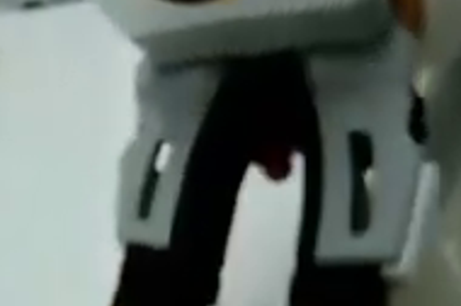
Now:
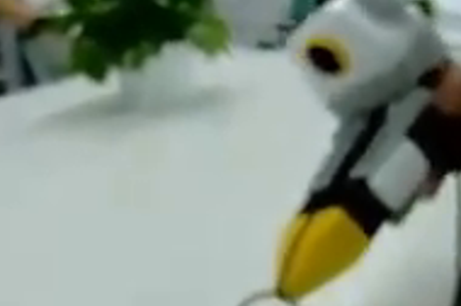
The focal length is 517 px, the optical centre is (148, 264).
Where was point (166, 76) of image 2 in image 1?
out of view
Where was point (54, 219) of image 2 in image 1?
out of view
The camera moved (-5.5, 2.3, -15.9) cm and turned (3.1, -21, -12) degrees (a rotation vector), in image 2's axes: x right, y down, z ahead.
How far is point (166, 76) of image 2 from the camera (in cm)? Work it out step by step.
Same point in image 1: out of view, so can't triangulate
Depth ≈ 93.8 cm
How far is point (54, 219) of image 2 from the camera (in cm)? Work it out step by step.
Same point in image 1: out of view, so can't triangulate
Depth ≈ 53.9 cm
